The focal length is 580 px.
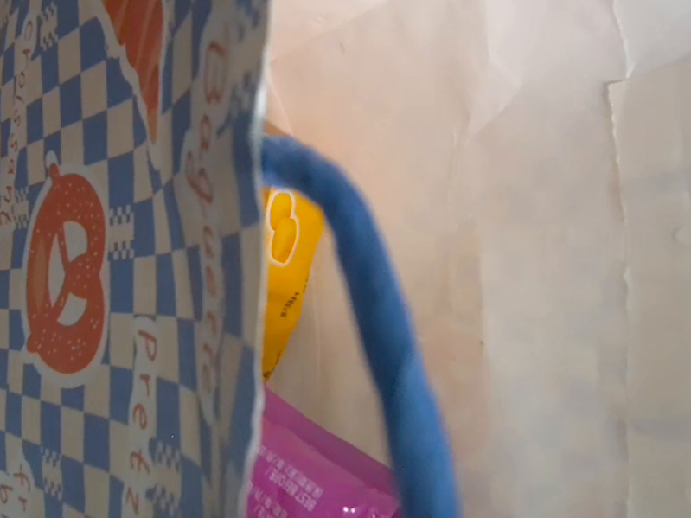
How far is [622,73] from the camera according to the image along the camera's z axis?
0.21 metres

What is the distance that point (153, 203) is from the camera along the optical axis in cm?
10.0

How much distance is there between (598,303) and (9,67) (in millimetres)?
218

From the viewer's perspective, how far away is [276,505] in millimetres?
180

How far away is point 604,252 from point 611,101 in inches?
1.99

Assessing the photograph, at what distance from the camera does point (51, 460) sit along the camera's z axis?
0.14 meters

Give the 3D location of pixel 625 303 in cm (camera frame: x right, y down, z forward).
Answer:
(9.4, 1.4, 23.6)

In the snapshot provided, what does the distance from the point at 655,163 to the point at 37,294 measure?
0.20 m

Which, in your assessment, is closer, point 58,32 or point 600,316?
point 58,32

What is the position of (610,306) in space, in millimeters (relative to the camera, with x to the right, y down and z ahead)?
(91, 15, 239)

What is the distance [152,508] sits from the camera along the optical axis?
0.10 metres

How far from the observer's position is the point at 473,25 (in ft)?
0.72

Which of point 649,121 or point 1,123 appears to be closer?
point 1,123

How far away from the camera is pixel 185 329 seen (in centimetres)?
9.4

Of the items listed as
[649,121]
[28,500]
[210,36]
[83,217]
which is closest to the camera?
[210,36]

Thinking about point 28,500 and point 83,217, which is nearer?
point 83,217

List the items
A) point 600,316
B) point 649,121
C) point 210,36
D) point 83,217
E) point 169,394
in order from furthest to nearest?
point 600,316
point 649,121
point 83,217
point 169,394
point 210,36

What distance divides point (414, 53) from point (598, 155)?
7.3 centimetres

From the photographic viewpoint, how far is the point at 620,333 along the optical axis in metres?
0.24

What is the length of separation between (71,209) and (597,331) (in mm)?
194

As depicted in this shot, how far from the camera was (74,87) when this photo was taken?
4.83 inches

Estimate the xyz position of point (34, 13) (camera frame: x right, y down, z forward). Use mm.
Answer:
(-85, -63, 141)

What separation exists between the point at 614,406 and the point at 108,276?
0.633 ft
